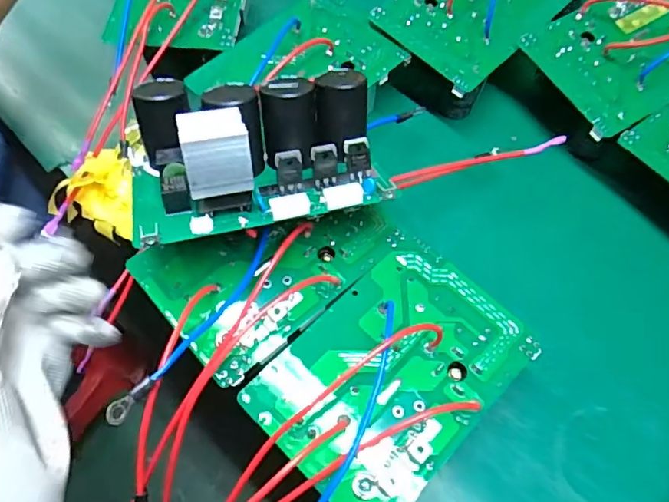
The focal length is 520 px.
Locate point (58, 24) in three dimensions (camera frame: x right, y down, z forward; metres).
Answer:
(-0.271, -0.223, 0.511)

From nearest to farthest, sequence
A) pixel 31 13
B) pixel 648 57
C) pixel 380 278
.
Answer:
pixel 380 278 < pixel 648 57 < pixel 31 13

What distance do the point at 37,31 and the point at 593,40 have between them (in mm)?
503

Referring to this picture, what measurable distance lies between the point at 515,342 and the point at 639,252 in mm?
181

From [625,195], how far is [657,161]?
0.154 feet

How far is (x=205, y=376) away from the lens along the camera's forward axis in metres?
0.297

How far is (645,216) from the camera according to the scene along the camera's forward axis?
16.68 inches

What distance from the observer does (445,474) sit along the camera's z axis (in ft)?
1.113

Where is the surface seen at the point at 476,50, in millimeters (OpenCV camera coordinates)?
(117, -166, 434)

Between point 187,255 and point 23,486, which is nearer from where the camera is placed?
point 23,486

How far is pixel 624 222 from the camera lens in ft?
1.428

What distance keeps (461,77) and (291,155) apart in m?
0.188

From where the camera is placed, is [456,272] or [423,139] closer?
[456,272]

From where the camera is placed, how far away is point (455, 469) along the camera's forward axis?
0.341m

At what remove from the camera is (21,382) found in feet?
0.788

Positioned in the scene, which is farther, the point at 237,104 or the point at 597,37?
the point at 597,37

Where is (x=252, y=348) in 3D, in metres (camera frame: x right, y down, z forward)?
(-0.050, 0.059, 0.317)

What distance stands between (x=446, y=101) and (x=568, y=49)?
10.4cm

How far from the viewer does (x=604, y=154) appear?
433mm

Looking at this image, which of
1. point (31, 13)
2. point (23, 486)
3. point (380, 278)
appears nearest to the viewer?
point (23, 486)

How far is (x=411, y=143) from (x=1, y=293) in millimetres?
333

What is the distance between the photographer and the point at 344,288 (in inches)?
13.35

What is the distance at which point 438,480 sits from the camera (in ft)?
1.110
